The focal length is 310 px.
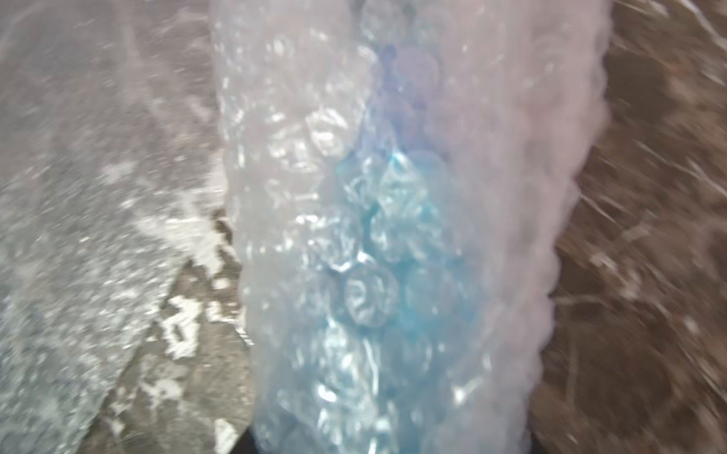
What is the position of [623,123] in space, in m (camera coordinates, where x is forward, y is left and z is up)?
(0.214, -0.189, 0.070)

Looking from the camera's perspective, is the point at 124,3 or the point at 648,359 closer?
the point at 648,359

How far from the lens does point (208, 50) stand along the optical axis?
0.24m

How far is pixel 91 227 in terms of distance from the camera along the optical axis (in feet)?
0.74

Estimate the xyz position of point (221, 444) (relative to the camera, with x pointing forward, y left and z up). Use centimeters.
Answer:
(20.1, 8.6, -12.4)

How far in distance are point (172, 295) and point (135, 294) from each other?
0.98 inches

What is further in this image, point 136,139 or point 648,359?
point 136,139

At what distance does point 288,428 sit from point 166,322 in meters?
0.17

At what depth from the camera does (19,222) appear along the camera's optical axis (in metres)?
0.23

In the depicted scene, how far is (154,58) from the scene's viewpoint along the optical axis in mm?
244

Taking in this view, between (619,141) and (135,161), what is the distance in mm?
346

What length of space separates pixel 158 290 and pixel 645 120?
1.172 feet

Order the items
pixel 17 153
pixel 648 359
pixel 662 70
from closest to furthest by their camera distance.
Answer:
pixel 648 359 → pixel 662 70 → pixel 17 153

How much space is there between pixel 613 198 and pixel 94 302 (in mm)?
356

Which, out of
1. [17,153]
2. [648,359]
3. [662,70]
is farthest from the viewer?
[17,153]

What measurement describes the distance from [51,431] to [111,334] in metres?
0.06

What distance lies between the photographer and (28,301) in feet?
0.73

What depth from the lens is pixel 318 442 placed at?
0.08m

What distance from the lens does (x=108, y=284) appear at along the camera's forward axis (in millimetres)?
220

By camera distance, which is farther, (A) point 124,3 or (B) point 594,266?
(A) point 124,3

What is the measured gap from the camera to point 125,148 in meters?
0.23

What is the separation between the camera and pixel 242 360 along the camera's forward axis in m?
0.21

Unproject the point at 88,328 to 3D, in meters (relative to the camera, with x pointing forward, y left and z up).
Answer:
(0.216, 0.177, -0.061)
